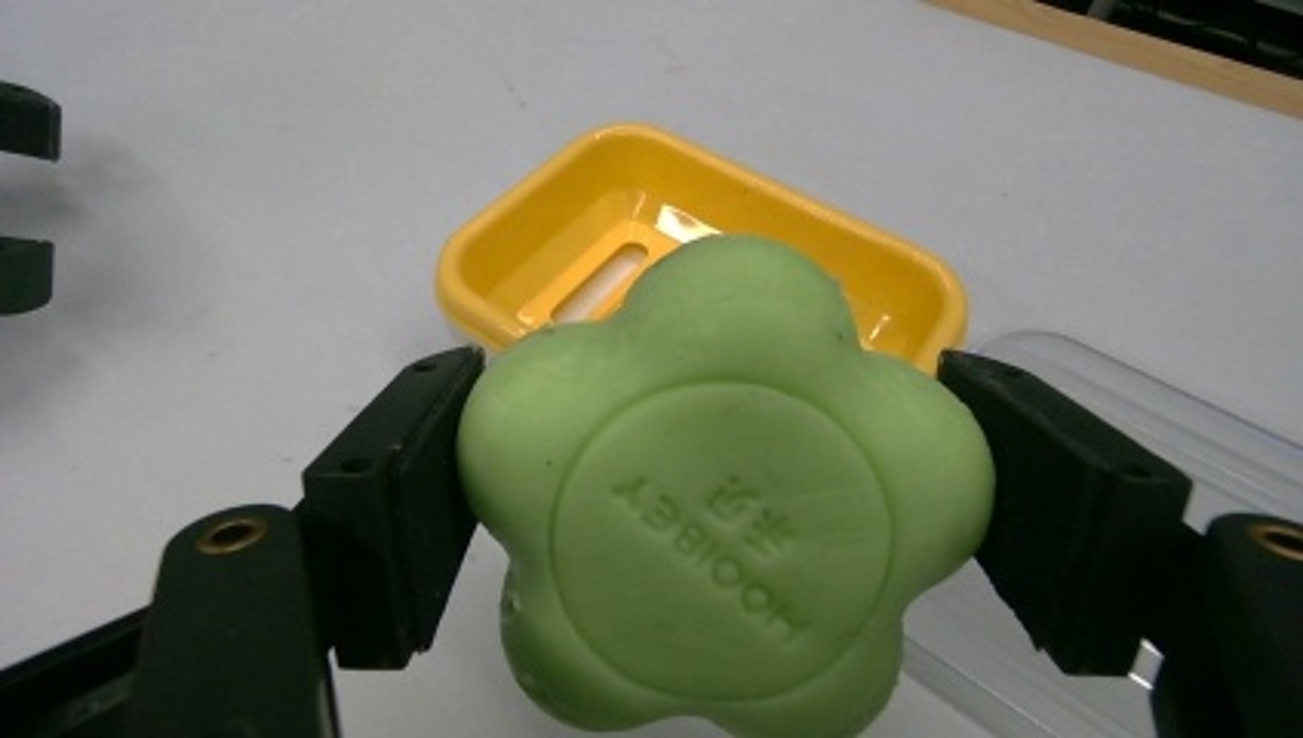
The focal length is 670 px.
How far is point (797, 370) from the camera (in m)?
0.068
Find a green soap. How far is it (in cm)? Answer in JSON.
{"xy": [729, 478], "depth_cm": 6.8}
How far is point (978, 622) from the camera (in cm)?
16.1
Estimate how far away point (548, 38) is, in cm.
31.1
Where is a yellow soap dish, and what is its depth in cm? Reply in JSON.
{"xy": [634, 192], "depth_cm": 22.4}
